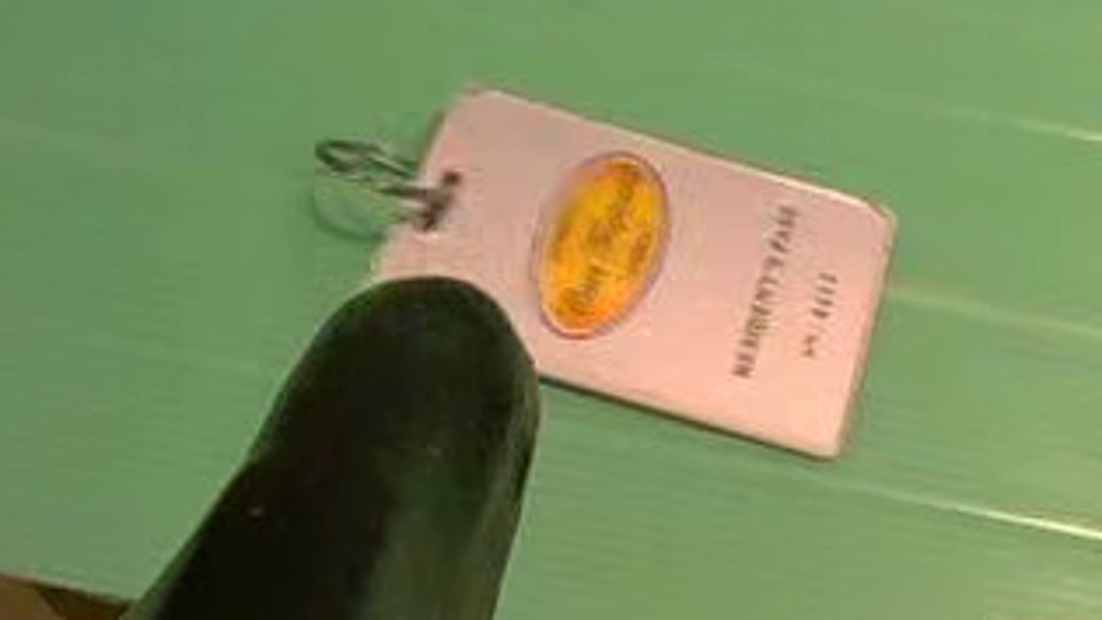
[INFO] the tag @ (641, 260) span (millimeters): 70
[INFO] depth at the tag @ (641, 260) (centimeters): 21.6
